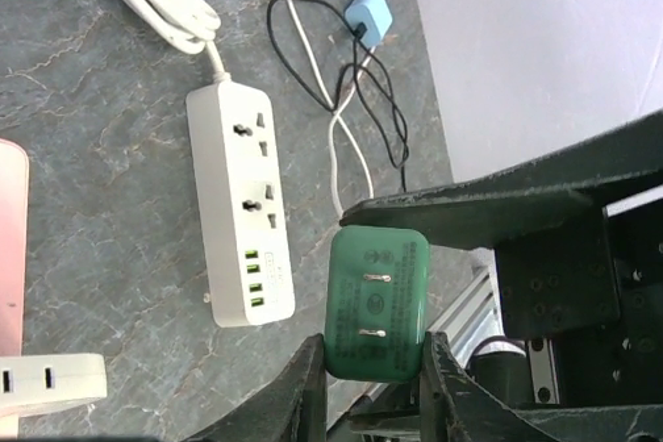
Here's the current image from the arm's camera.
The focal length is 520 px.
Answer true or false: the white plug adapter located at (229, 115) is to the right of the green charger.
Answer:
false
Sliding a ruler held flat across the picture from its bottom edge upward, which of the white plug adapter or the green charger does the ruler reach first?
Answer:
the green charger
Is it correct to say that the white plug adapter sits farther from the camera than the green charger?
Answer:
yes
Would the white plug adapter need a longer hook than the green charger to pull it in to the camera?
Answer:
yes
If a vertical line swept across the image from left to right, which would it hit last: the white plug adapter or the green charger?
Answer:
the green charger
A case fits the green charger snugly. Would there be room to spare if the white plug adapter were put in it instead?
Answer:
no
